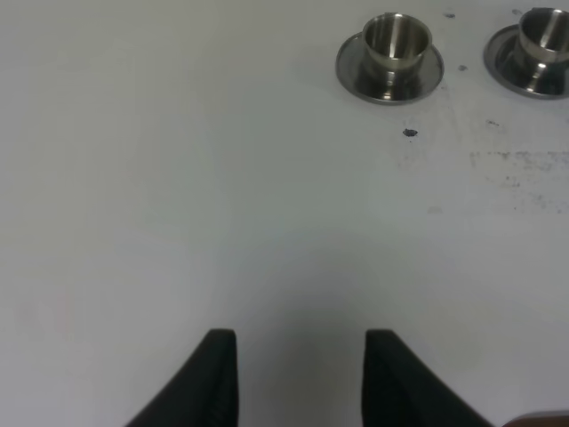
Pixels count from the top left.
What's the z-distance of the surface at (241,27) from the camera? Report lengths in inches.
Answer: 19.1 inches
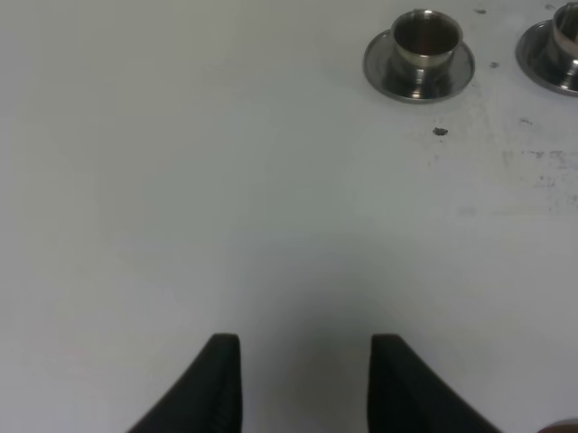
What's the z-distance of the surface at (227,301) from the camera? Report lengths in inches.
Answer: 15.2 inches
